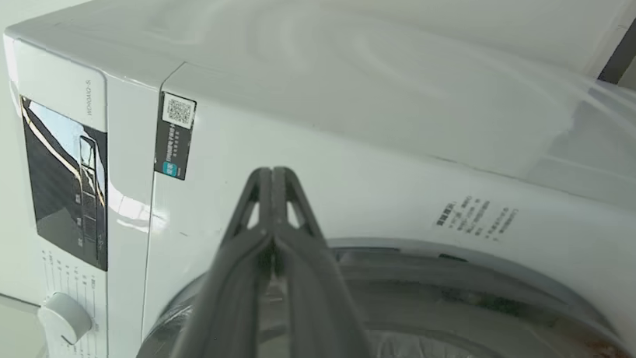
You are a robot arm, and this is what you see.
### The machine near <395, 192> — depth in millimeters?
283

### Would you say pixel <146, 43> sits under 200 millimeters away from the camera?
no

### Depth estimate for pixel <284, 13>, please. (Unit: millimeters)
565

### how far away is pixel <380, 54> from the camera in this shot
(Unit: millimeters)
490

